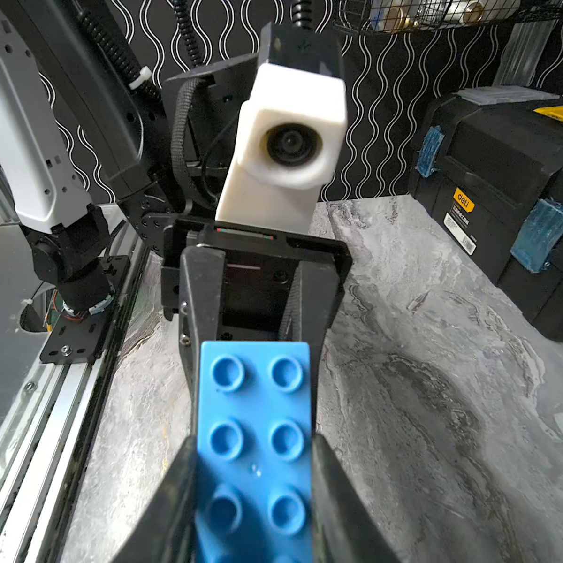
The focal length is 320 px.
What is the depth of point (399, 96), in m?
0.578
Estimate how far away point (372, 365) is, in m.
0.377
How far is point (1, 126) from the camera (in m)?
0.289
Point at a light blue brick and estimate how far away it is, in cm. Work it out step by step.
Location: (253, 444)
Opposite edges: (198, 452), (310, 452)
Span in the image = 310 - 198 = 112 px
Actual span ≈ 2.9 cm
Depth = focal length · actual span / span in the image = 320 · 2.9 / 112 = 8.3 cm
